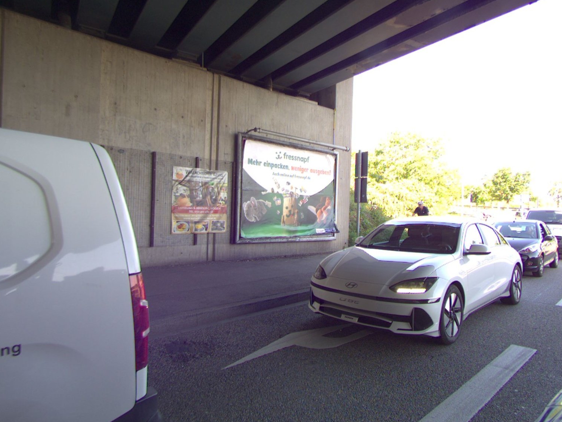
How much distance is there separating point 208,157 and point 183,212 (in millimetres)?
1452

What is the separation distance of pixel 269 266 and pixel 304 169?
11.6 ft

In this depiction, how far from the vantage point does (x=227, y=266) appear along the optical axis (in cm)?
842

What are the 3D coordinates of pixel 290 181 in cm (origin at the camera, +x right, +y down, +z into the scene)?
(26, -80, 1053)

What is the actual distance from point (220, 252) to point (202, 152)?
2415 mm

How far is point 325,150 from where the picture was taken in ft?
37.7

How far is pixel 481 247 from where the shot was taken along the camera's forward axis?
5.00 metres

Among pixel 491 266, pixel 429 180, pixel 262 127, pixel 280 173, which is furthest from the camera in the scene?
pixel 429 180

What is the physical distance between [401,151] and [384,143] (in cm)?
344

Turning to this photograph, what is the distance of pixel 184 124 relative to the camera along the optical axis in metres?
8.51

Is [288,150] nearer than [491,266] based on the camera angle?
No

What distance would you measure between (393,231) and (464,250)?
116 centimetres

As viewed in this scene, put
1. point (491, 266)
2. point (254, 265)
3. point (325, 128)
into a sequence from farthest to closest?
point (325, 128) > point (254, 265) > point (491, 266)

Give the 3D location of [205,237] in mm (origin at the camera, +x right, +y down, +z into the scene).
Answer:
(-1844, 623, 8971)

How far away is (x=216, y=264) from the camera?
8.54m

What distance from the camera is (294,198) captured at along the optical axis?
34.9 ft

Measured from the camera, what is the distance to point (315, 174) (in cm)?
1126

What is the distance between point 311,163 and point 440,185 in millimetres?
48863

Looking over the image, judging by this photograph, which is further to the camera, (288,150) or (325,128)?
(325,128)

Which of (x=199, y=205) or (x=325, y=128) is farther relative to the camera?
(x=325, y=128)

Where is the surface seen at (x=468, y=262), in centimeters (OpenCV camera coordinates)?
(242, 65, 485)

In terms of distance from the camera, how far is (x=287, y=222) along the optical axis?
10.5 meters

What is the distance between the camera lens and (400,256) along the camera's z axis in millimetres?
4844
